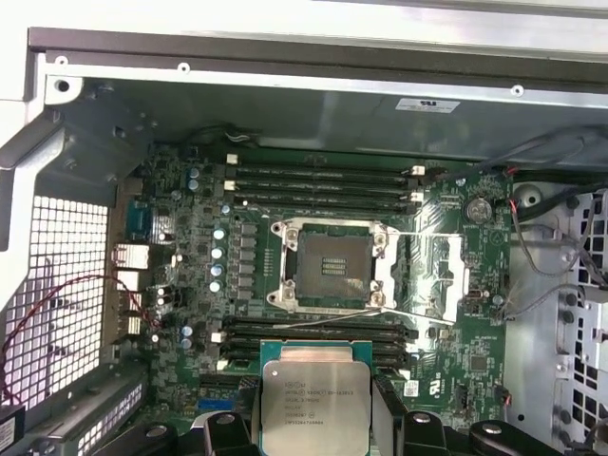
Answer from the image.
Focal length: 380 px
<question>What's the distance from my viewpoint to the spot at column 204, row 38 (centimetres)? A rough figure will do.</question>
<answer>About 15 centimetres from the camera.</answer>
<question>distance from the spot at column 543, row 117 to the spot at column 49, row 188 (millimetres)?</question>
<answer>My estimate is 263 millimetres.</answer>
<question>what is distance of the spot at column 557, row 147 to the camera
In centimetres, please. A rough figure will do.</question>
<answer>I'd estimate 25 centimetres.</answer>
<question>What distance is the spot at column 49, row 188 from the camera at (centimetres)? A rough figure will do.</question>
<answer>Close to 20 centimetres.</answer>
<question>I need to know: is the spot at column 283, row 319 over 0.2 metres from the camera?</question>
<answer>yes</answer>
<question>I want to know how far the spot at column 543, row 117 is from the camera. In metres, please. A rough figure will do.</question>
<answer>Somewhere near 0.19 metres.</answer>
